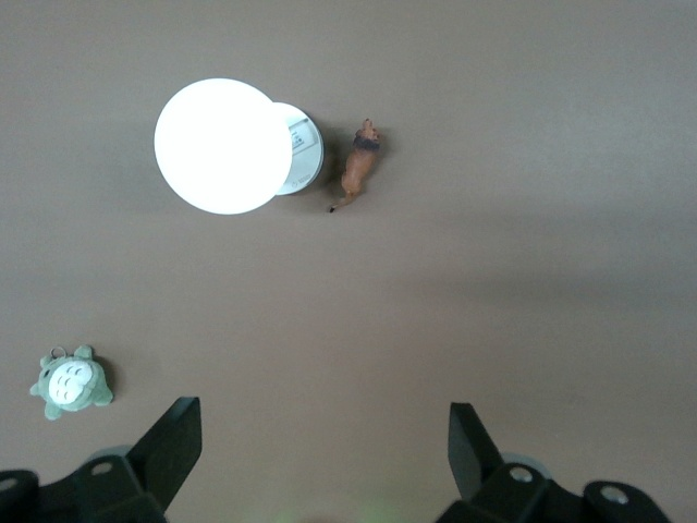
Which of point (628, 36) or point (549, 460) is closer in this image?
point (628, 36)

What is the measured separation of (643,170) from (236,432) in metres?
0.715

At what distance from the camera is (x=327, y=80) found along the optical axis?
56.2 cm

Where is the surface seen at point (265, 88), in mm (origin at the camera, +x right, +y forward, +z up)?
(-117, 566, 239)

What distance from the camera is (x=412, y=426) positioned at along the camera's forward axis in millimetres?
665

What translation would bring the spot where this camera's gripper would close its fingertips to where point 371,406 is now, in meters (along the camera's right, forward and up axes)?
(0.042, 0.495, -0.158)

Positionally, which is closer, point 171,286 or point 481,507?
point 481,507

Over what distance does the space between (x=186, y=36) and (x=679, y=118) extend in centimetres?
66.4

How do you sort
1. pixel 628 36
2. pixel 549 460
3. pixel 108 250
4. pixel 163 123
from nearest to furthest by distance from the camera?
pixel 163 123, pixel 628 36, pixel 108 250, pixel 549 460

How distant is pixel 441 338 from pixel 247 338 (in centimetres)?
29.3

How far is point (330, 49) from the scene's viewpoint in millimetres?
554

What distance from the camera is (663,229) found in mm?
590

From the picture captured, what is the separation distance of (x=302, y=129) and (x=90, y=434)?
597 millimetres

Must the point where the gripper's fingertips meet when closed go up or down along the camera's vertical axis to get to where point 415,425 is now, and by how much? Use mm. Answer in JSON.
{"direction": "down", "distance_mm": 189}

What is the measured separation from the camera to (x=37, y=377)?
2.182 feet

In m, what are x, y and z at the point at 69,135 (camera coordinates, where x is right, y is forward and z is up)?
(-0.396, 0.585, 0.182)

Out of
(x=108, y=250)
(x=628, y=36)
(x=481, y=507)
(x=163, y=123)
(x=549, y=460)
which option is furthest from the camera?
(x=549, y=460)

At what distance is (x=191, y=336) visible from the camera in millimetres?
644

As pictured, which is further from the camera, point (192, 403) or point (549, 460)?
point (549, 460)

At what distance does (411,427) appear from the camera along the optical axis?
2.182 feet

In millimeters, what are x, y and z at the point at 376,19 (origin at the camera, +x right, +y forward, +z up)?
(32, 544, 321)

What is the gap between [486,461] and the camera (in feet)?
0.375

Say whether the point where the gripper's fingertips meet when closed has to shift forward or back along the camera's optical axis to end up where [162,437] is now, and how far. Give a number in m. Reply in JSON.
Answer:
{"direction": "back", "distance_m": 0.042}

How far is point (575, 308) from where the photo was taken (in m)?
0.618

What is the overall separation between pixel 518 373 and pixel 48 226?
2.409 ft

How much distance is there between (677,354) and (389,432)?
45.1cm

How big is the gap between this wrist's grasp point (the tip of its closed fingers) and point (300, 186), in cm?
43.0
